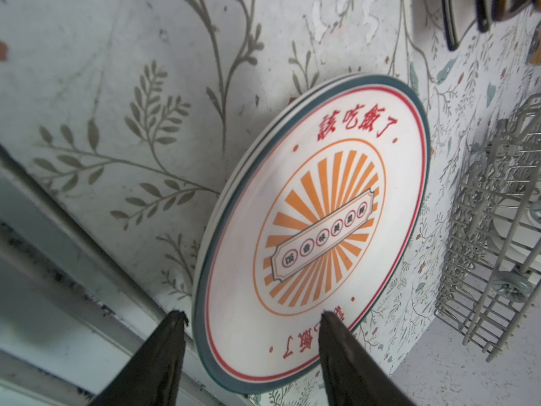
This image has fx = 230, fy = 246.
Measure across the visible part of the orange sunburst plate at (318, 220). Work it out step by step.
True size: about 16.4 cm
Edge pixels: (224, 386), (392, 78)
Size in pixels = sqrt((392 - 224)^2 + (386 - 78)^2) = 351 px
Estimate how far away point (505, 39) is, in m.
0.224
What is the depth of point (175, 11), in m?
0.076
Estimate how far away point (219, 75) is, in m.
0.090
